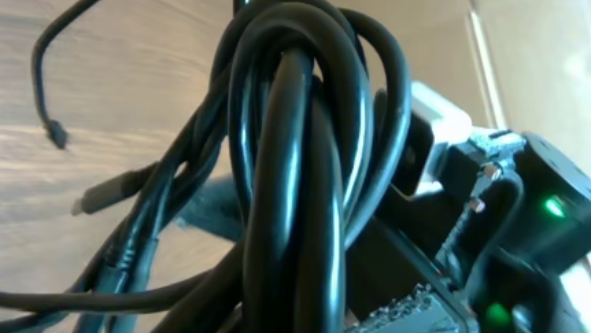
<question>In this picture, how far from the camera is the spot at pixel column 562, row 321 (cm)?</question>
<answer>27.2 cm</answer>
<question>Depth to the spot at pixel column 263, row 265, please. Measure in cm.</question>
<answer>7.1 cm</answer>
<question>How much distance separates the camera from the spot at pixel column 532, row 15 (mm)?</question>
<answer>826 mm</answer>
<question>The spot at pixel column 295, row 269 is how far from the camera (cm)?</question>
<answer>7.3 cm</answer>
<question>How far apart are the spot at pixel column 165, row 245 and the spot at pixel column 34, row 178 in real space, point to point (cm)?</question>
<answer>18.7 cm</answer>
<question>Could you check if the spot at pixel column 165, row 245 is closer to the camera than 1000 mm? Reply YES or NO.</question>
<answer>YES</answer>
